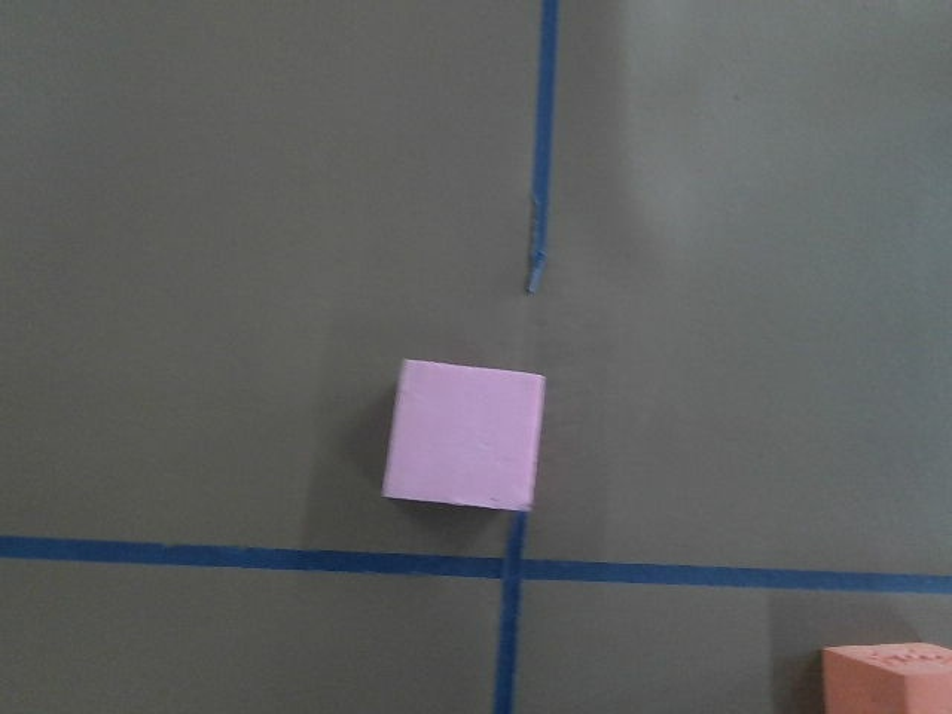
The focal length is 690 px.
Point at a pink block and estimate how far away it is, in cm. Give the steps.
Position in the image: (467, 423)
Edge pixels: (393, 428), (538, 443)
Span in pixels = sqrt((538 - 393)^2 + (443 - 428)^2) = 146 px
Physical span: about 6.2 cm
Depth = focal length * physical span / span in pixels = 690 * 6.2 / 146 = 29.3 cm
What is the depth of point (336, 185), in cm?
36.6
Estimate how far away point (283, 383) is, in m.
0.343
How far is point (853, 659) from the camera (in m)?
0.336
